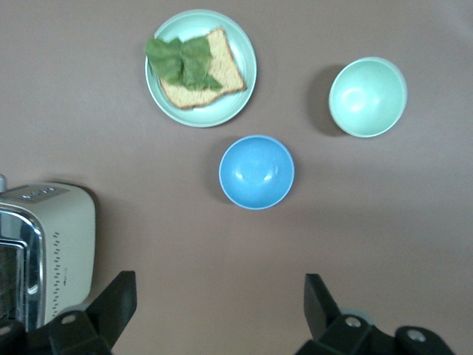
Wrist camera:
1. Looking at a transparency of this image from its reverse side, is the toaster to the right or left?
Right.
2. Is the gripper's right side, from the camera's view, the side facing the toaster?
No.
